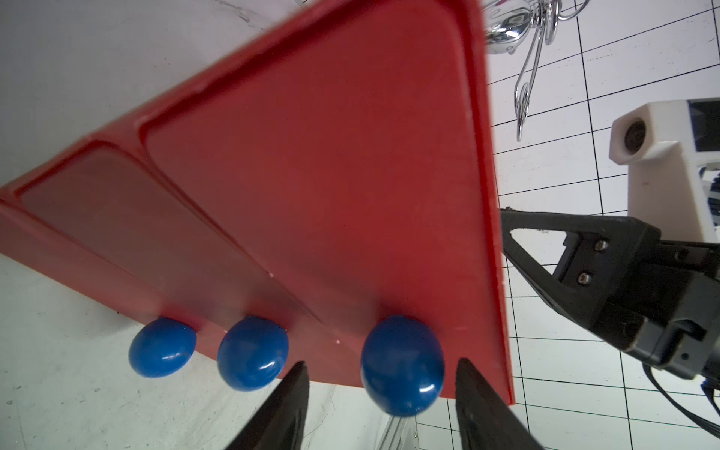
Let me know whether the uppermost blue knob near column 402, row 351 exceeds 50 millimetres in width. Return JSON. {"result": false}
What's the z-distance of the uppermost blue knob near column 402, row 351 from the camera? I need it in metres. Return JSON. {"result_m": 0.083}
